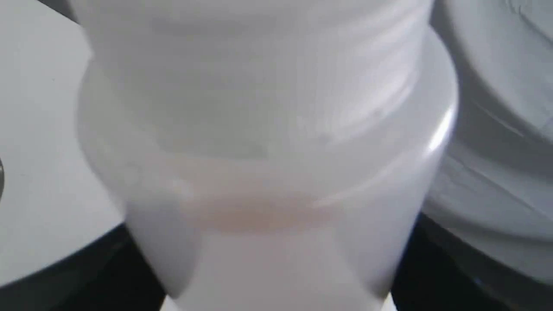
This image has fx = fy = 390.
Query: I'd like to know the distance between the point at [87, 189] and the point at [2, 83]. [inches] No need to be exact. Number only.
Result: 6
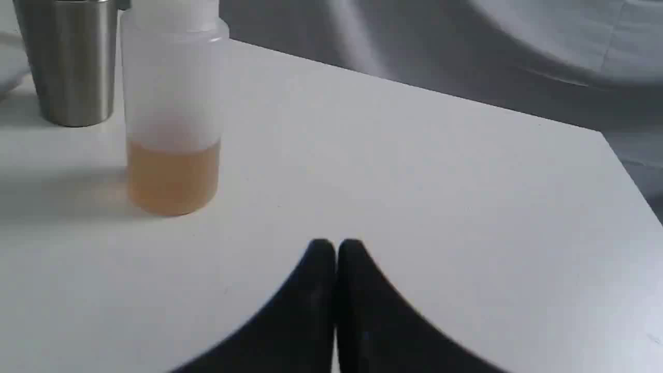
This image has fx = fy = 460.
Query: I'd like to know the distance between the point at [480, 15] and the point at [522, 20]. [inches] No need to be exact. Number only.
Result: 4
